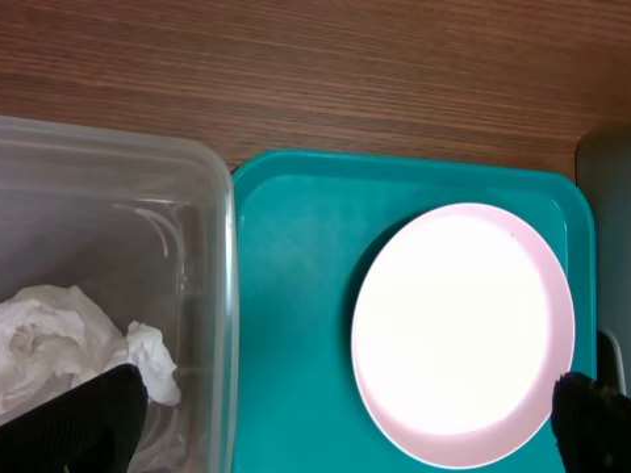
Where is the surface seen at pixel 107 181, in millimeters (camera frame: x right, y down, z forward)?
(-122, -32, 262)

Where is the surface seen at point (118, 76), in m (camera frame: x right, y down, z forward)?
(-0.120, -0.098, 0.272)

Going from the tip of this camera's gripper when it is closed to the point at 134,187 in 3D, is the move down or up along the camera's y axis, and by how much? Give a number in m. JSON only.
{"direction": "up", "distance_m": 0.064}

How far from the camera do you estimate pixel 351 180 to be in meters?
0.301

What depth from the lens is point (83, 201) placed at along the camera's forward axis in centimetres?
26.1

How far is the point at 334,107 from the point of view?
0.305 meters

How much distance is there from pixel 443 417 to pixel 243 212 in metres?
0.206

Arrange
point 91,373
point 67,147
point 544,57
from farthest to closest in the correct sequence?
point 544,57, point 91,373, point 67,147

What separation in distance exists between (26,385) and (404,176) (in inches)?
9.79

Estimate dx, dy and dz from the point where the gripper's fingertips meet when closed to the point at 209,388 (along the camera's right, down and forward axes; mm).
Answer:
(-53, 32, 95)

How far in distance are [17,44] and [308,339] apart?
0.813ft

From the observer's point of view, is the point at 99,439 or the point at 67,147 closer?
the point at 99,439

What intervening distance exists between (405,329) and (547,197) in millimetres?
168

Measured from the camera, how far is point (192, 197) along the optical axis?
0.894 ft

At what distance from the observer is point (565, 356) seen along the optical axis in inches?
12.55

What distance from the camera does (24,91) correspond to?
259 mm

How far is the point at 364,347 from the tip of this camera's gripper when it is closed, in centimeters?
20.6

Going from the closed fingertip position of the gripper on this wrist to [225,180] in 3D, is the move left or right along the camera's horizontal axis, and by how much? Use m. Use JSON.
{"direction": "left", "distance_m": 0.043}

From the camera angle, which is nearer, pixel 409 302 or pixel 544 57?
pixel 409 302

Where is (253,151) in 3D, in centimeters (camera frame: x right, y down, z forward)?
(-4.1, -5.6, 28.9)

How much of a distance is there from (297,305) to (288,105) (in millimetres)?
137

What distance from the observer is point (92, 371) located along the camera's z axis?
0.211m

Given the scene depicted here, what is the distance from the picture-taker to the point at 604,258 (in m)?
0.331

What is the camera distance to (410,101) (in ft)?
1.051

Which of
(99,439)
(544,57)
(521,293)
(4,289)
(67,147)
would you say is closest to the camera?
(99,439)

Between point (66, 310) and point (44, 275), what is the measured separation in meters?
0.067

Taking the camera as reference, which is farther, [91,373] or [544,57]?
[544,57]
